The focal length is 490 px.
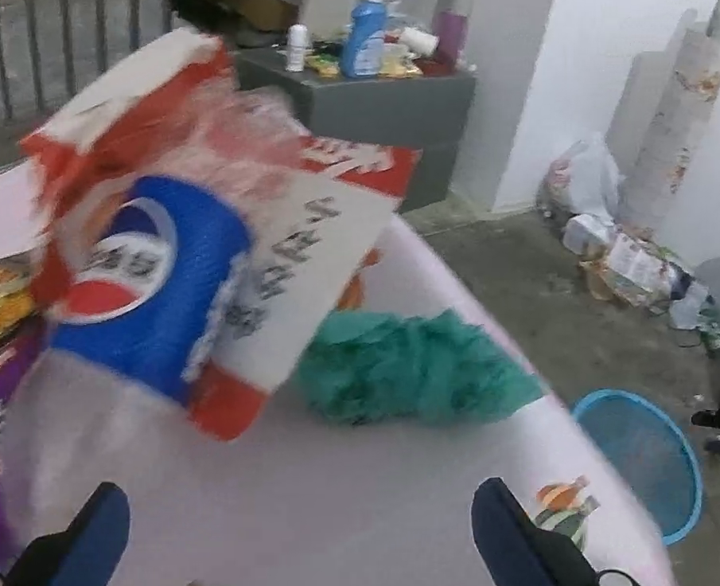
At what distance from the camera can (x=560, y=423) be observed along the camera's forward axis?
10.29 inches

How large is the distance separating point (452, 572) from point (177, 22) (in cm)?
243.4

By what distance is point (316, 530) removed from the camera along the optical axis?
18.7 cm

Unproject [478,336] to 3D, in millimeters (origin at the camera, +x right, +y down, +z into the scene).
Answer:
(57, 20, 230)

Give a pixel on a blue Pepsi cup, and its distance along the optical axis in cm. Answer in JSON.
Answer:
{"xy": [157, 299], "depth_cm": 15.6}

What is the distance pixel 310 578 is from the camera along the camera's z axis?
6.71 inches

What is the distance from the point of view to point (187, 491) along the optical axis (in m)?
0.188

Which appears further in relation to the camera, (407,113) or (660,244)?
(660,244)

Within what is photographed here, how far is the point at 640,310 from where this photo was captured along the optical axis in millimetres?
1265

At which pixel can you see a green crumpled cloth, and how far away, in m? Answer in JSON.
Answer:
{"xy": [412, 371], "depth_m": 0.222}

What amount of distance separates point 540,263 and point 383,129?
57.8 cm

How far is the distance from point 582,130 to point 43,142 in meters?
1.679

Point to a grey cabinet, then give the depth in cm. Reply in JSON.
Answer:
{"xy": [380, 100], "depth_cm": 106.5}

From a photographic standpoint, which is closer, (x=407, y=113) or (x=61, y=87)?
(x=407, y=113)

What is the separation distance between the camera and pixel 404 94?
1.100 m

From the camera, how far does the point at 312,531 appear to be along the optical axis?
18.7 cm

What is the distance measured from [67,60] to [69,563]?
7.825ft

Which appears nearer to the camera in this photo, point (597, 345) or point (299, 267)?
point (299, 267)

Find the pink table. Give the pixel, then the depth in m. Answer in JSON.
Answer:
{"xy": [380, 570], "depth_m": 0.178}

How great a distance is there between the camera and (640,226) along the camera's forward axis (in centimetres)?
147.0

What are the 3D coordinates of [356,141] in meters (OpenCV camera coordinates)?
(-0.002, -0.351, 1.096)
